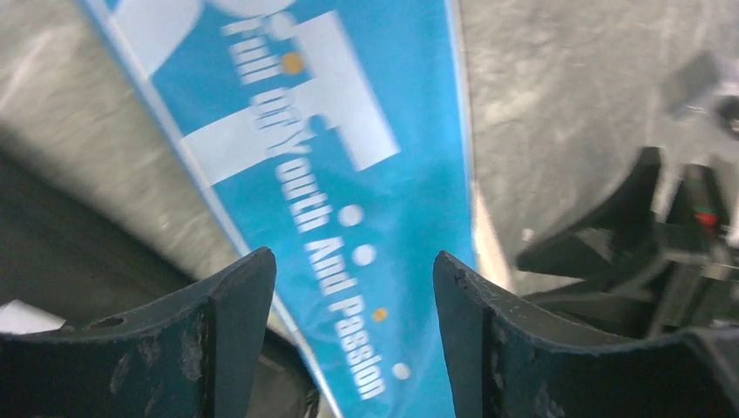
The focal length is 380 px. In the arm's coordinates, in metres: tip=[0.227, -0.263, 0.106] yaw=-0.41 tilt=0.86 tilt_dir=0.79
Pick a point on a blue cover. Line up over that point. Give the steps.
Blue cover: at (299, 91)
Spot straight below the gripper: (313, 232)
Gap right in the image ≈ -0.008 m
Gap up in the image ≈ 0.075 m
Image right, in the arm's axes = (cos(yaw), sin(yaw)) = (cos(-0.41), sin(-0.41)) = (0.917, -0.399)
Image up, in the arm's axes = (-sin(yaw), cos(yaw)) = (0.399, 0.917)
Move = gap right · image right + gap up · image up = -0.008 · (0.917, -0.399) + 0.075 · (0.399, 0.917) = (0.023, 0.072) m
New position = tip + move = (0.227, -0.263) + (0.023, 0.072) = (0.250, -0.191) m
Distance to move = √(0.023² + 0.072²) = 0.076 m
Lined up already (within 0.02 m)? 0.076 ≥ 0.02, so no
